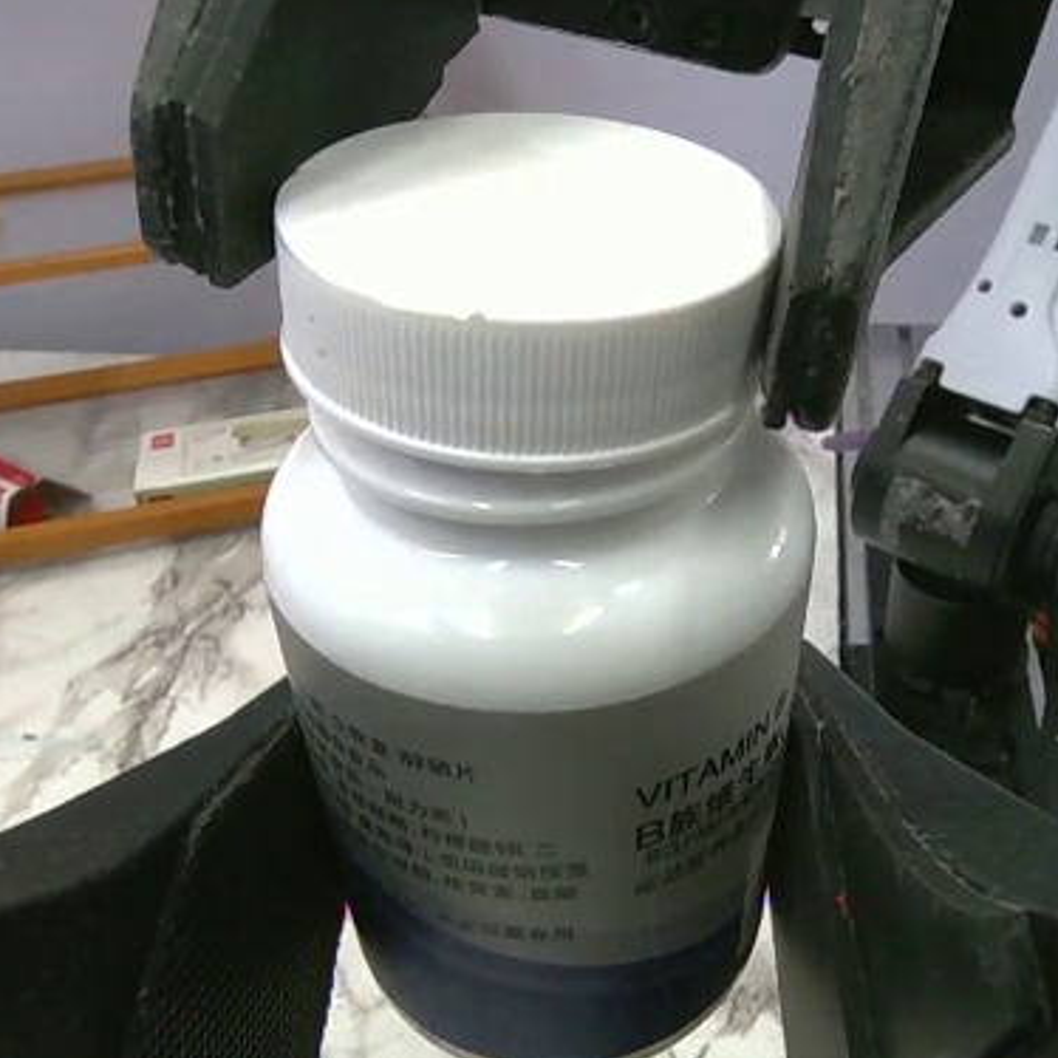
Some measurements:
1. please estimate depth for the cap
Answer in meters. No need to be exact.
0.07
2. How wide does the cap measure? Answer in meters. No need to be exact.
0.03
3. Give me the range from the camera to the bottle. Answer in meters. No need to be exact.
0.08
